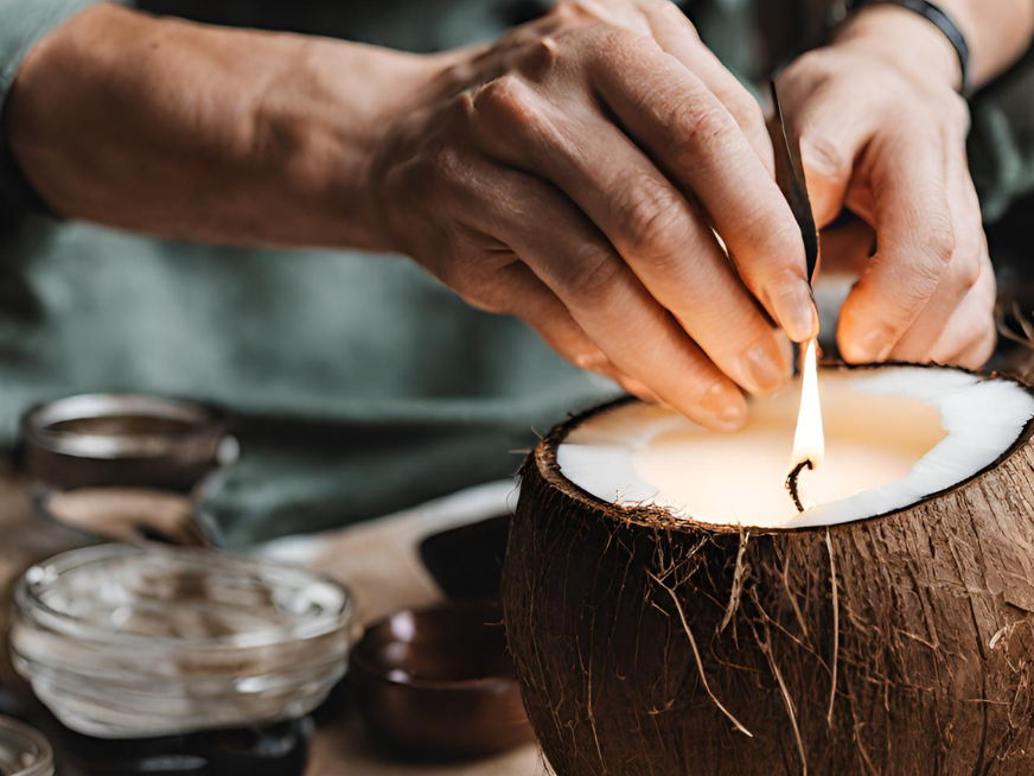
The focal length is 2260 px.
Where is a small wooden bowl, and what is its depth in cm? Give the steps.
Location: (439, 681)
Edge pixels: (355, 647), (531, 729)
Apparent span = √((531 − 355)² + (729 − 647)²) = 194 px
Real span ≈ 4.7 cm
Distance from the camera = focal length × real span ÷ apparent span = 2260 × 4.7 ÷ 194 = 54.8 cm
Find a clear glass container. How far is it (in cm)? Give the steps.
Location: (176, 685)
Edge pixels: (43, 720), (350, 638)
Apparent span = √((350 − 43)² + (720 − 638)²) = 318 px
Real span ≈ 7.5 cm
Distance from the camera = focal length × real span ÷ apparent span = 2260 × 7.5 ÷ 318 = 53.3 cm
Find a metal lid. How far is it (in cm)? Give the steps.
Location: (123, 440)
Edge pixels: (23, 444), (234, 440)
Apparent span = √((234 − 23)² + (444 − 440)²) = 211 px
Real span ≈ 6.4 cm
Distance from the camera = focal length × real span ÷ apparent span = 2260 × 6.4 ÷ 211 = 68.5 cm
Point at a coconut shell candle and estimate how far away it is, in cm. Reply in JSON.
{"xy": [806, 623], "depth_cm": 43.7}
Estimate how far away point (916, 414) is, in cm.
48.0
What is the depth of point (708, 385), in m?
0.49
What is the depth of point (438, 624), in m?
0.57
